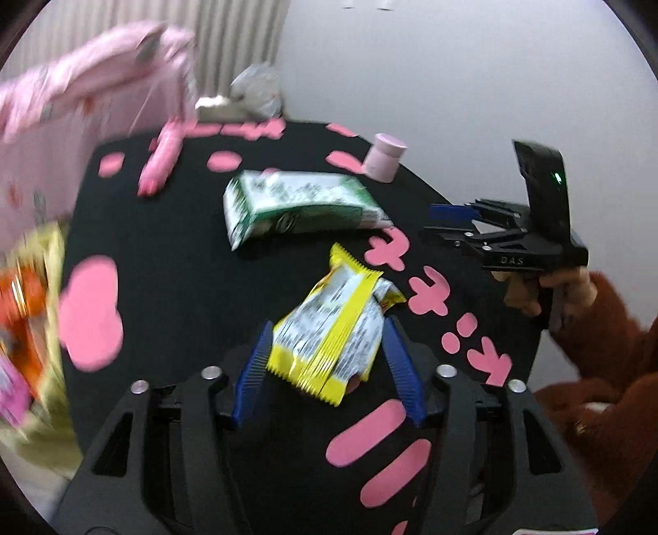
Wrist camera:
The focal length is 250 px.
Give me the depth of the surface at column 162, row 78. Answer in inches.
12.9 in, roughly.
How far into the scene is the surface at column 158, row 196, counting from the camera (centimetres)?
The camera is 21.6 cm from the surface at column 158, row 196.
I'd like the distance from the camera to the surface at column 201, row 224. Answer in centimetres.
Depth: 20.9 cm.
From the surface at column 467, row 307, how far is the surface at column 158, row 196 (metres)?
Somewhere around 0.343 m.
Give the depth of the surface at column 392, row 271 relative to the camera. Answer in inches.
Around 9.3 in.
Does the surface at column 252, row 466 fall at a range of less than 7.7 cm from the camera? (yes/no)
No.
